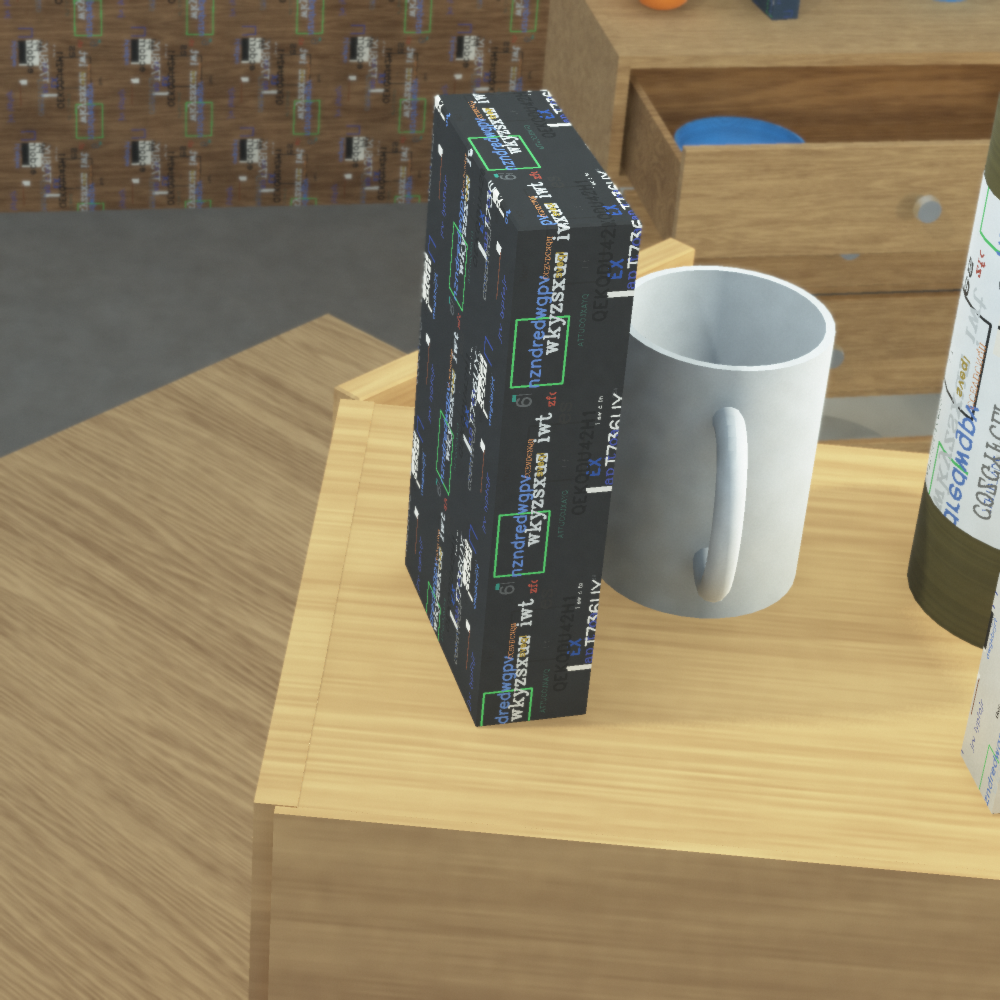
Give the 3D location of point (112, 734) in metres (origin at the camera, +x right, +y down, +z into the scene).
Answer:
(-0.231, 0.140, 1.501)

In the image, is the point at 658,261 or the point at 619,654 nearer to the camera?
the point at 619,654

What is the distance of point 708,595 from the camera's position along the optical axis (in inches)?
32.18

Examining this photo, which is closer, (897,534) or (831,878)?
(831,878)

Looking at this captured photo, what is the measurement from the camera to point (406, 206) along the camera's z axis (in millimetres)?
3763

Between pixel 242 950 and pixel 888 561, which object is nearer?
pixel 888 561

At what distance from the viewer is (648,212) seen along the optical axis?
8.359 feet

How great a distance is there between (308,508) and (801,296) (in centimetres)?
90.5

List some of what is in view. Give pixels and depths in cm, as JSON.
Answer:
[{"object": "mug", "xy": [715, 440], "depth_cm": 82.0}]

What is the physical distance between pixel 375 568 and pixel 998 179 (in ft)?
0.811

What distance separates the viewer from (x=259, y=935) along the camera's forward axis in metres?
0.785

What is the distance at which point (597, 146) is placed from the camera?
264.6cm

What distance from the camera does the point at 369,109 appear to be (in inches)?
144.85

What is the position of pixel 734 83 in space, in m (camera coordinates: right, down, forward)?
(0.252, -0.447, 2.710)

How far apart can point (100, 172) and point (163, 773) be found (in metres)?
2.295

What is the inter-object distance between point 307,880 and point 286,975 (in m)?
0.040

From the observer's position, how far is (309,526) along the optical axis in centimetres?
170.6

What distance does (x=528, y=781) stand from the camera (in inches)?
30.56
